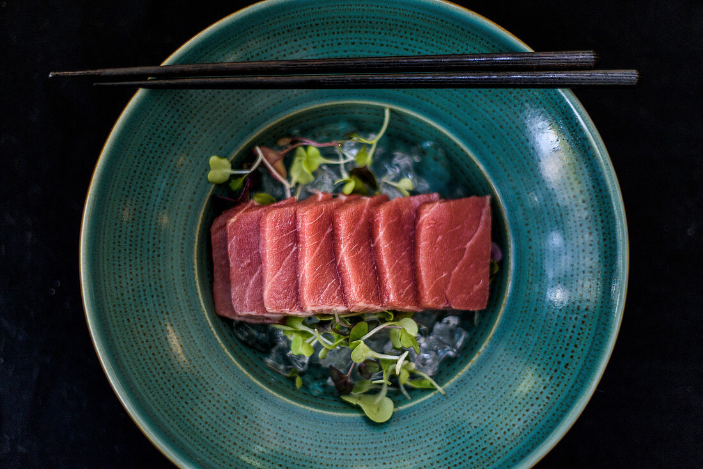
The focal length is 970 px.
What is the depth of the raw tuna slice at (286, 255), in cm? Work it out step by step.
Edge pixels: (290, 198), (278, 313)
True span: about 6.0 cm
Apparent span = sqrt((290 - 278)^2 + (313 - 198)^2) = 116 px
Depth = focal length * true span / apparent span = 970 * 6.0 / 116 = 50.2 cm
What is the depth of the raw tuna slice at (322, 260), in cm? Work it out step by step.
Edge pixels: (321, 194), (324, 313)
True span: about 6.1 cm
Apparent span = sqrt((324 - 321)^2 + (313 - 194)^2) = 119 px
Depth = focal length * true span / apparent span = 970 * 6.1 / 119 = 49.7 cm
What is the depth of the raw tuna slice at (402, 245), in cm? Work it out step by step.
Edge pixels: (408, 196), (388, 308)
True span: about 6.0 cm
Apparent span = sqrt((408 - 388)^2 + (308 - 196)^2) = 114 px
Depth = focal length * true span / apparent span = 970 * 6.0 / 114 = 51.1 cm
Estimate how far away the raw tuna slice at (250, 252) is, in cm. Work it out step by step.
Edge pixels: (254, 202), (251, 315)
True span: about 5.9 cm
Apparent span = sqrt((254 - 251)^2 + (315 - 202)^2) = 113 px
Depth = focal length * true span / apparent span = 970 * 5.9 / 113 = 50.6 cm
